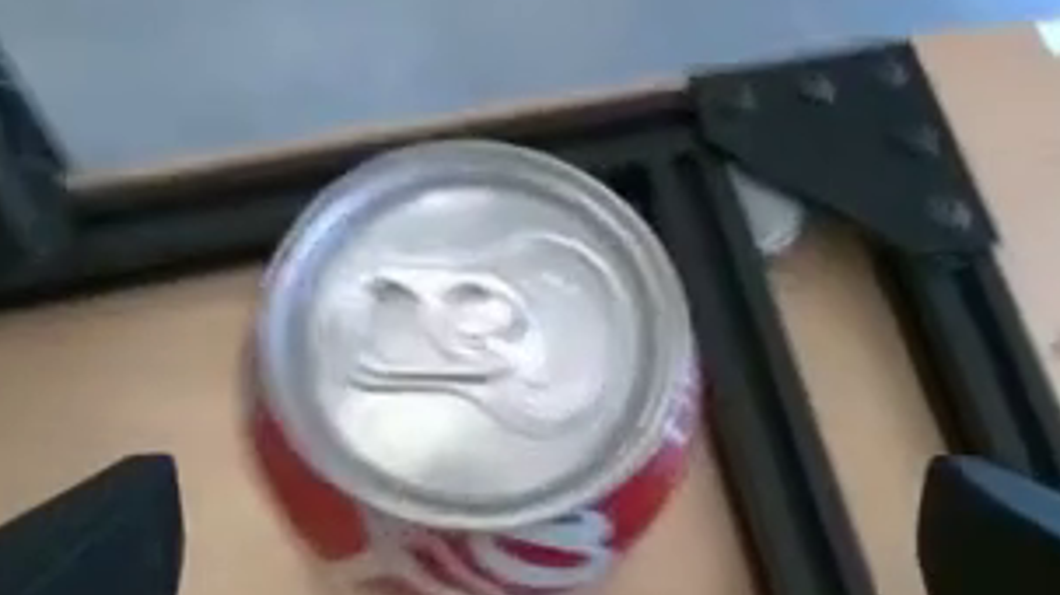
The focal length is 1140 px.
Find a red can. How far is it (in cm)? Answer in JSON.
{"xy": [470, 351], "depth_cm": 14.7}
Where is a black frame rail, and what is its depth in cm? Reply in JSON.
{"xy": [827, 124], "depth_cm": 27.5}
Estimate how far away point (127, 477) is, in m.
0.098
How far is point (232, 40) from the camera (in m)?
1.352
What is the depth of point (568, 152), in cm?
27.6
